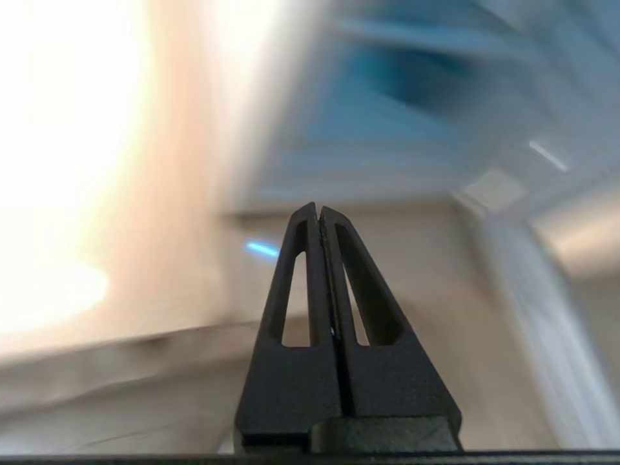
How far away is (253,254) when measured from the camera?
0.48 m

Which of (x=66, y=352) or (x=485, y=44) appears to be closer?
(x=66, y=352)

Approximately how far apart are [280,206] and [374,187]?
12.5 centimetres

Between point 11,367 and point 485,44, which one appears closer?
point 11,367

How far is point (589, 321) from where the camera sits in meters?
0.51

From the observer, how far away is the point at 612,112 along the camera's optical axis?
437mm

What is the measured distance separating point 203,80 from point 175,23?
0.12m

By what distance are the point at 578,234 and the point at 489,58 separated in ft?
0.76

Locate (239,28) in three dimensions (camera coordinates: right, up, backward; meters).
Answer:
(-0.073, 0.208, -0.428)

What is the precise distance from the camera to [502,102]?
21.55 inches

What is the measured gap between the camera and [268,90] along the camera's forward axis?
13.98 inches

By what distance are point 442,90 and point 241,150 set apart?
285mm

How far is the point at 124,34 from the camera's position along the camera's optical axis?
56.6cm

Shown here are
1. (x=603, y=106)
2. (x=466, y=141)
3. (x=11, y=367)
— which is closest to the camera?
(x=11, y=367)

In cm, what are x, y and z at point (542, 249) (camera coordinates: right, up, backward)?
(29.0, -2.2, -54.7)

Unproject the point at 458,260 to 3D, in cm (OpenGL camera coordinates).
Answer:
(19.9, -3.8, -58.6)

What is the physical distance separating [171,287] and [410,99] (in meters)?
0.39

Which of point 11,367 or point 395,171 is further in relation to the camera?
point 395,171

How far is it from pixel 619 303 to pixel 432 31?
0.37 m

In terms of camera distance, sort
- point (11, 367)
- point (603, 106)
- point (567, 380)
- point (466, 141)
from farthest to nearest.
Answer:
point (466, 141), point (567, 380), point (603, 106), point (11, 367)

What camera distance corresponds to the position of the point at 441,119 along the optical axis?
592 millimetres

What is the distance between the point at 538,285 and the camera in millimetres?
537

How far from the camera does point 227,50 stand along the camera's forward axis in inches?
19.32
